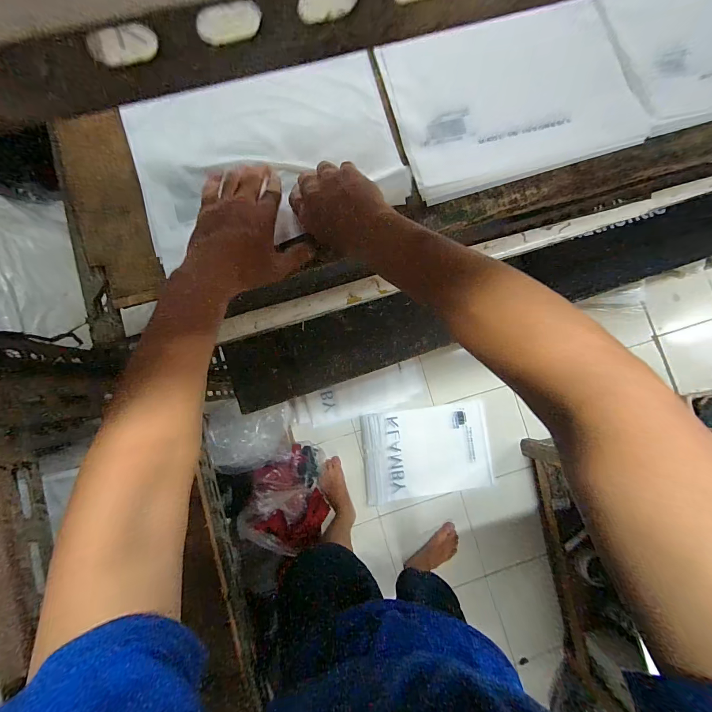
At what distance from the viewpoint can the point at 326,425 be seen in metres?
1.215

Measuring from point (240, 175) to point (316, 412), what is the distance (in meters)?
0.933

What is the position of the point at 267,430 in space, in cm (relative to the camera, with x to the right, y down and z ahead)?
(-24.8, 20.8, 97.0)

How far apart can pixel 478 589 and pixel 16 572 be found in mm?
1320

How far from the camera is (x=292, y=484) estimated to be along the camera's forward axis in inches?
43.06

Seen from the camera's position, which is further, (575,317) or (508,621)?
(508,621)

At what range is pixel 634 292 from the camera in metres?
1.310

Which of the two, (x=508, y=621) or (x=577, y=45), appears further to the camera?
(x=508, y=621)

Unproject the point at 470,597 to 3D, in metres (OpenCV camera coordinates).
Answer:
(0.389, 0.820, 1.172)

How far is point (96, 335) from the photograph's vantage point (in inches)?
15.59

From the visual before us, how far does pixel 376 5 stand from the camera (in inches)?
3.54

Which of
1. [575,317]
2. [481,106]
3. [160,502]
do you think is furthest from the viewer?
[481,106]

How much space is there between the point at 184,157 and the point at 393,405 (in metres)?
0.979

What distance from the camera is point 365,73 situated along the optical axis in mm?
436

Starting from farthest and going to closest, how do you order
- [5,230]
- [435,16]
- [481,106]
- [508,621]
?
1. [508,621]
2. [5,230]
3. [481,106]
4. [435,16]

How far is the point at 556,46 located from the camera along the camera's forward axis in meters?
0.442

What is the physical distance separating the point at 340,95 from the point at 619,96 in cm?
35.7

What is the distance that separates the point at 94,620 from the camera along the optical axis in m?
0.199

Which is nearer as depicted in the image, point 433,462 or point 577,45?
point 577,45

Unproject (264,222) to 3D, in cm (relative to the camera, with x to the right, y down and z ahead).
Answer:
(-9.4, -13.7, 35.5)

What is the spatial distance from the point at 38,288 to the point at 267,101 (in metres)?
0.591

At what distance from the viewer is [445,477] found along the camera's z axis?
4.054 ft

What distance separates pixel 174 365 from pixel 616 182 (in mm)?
545
